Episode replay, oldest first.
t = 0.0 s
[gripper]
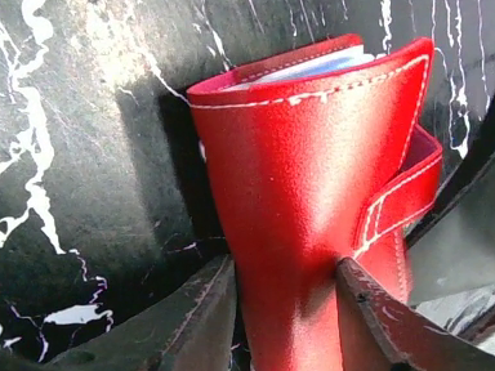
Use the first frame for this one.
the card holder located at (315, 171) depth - 126 millimetres
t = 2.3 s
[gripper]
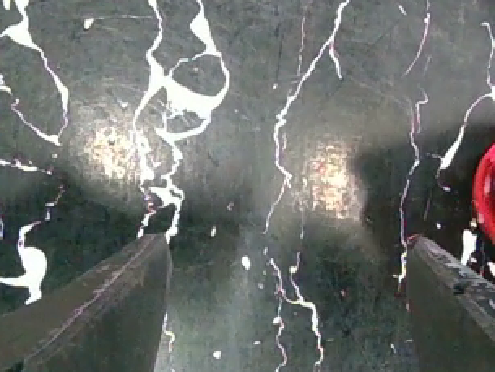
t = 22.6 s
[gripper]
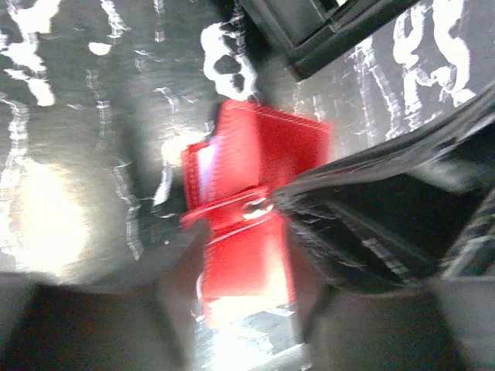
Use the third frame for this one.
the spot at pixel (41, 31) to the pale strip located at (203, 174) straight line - 95 millimetres
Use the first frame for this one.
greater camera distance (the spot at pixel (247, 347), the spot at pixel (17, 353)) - the spot at pixel (247, 347)
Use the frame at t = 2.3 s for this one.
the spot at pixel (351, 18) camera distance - 211 millimetres
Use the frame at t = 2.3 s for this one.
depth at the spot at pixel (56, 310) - 97 millimetres
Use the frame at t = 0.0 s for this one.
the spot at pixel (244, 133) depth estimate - 121 millimetres
